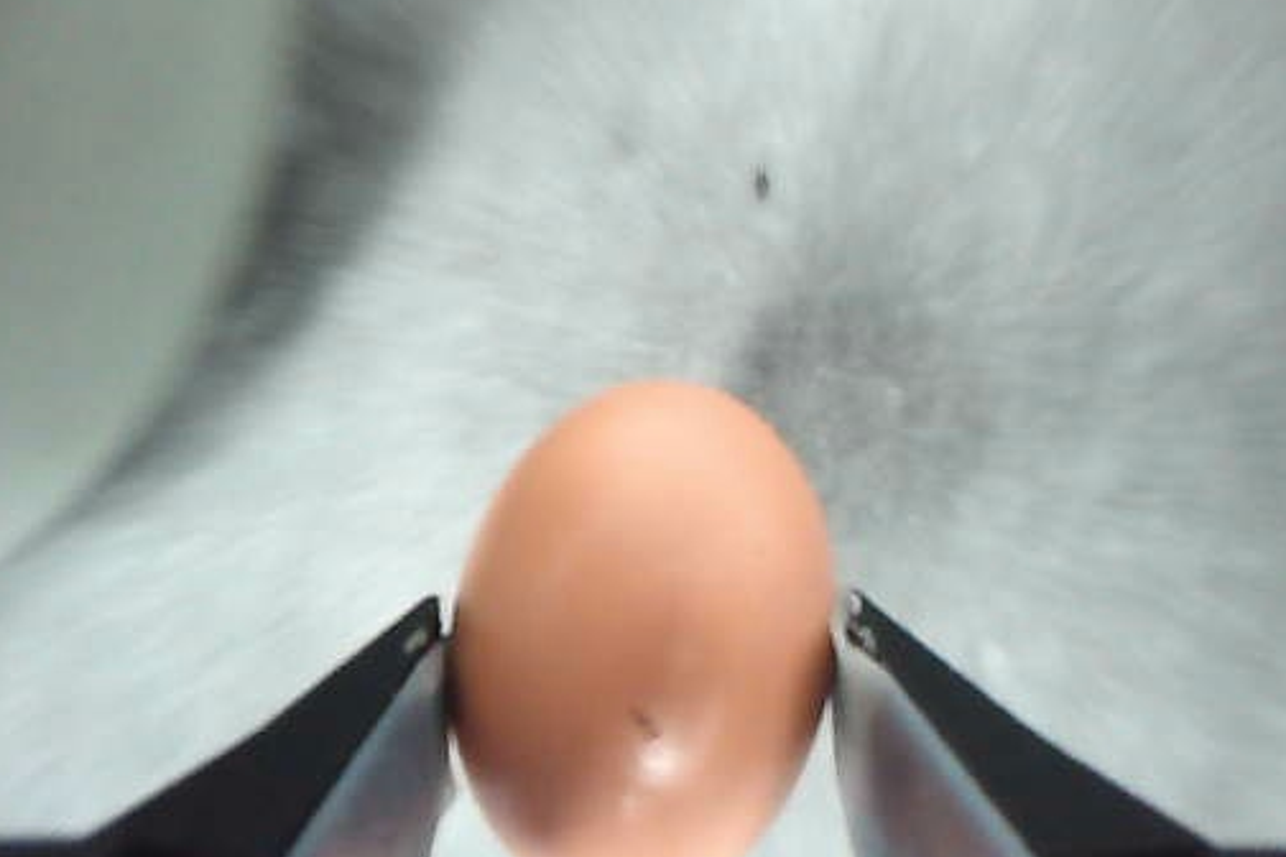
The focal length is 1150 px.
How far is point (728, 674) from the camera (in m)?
0.109
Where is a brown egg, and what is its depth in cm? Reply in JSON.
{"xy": [641, 649], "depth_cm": 10.7}
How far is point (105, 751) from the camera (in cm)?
21.3
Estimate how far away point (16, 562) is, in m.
0.216
